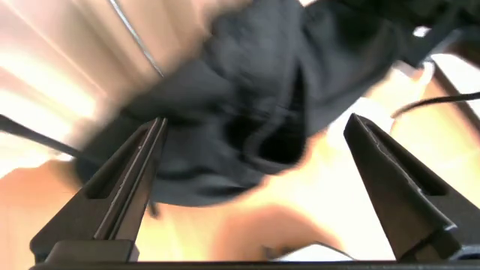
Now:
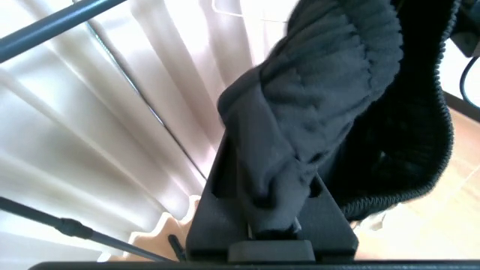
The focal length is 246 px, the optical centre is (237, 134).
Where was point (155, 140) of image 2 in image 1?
[129, 51]
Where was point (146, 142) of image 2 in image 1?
[118, 51]
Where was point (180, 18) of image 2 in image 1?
out of view
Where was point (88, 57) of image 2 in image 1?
out of view
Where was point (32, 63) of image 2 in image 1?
out of view
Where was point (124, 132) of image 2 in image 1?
[91, 33]
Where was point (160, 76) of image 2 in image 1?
out of view
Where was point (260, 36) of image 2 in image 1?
out of view
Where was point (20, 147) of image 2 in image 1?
out of view
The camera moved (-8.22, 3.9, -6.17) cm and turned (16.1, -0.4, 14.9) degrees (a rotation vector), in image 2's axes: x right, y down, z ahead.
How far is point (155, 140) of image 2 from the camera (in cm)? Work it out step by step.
Match in image 1: (129, 51)
Lens distortion: small
With the camera's turn undone = (129, 51) rotated by (-16.1, 0.4, -14.9) degrees = (127, 151)
Disparity in x = 127 − 155 = -28 px
Pixels from centre = 127 − 237 = -110 px
Depth = (focal length × move right − pixels from centre × move ahead) ÷ disparity = (246 × (-8.22) − (-110) × (-6.17)) ÷ (-28) = (-2022.12 − 678.7) ÷ (-28) = -2700.82 ÷ (-28) = 96.5 cm
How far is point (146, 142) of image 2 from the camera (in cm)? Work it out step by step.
Match in image 1: (118, 51)
Lens distortion: small
With the camera's turn undone = (118, 51) rotated by (-16.1, 0.4, -14.9) degrees = (116, 154)
Disparity in x = 116 − 146 = -30 px
Pixels from centre = 116 − 237 = -121 px
Depth = (focal length × move right − pixels from centre × move ahead) ÷ disparity = (246 × (-8.22) − (-121) × (-6.17)) ÷ (-30) = (-2022.12 − 746.57) ÷ (-30) = -2768.69 ÷ (-30) = 92.3 cm
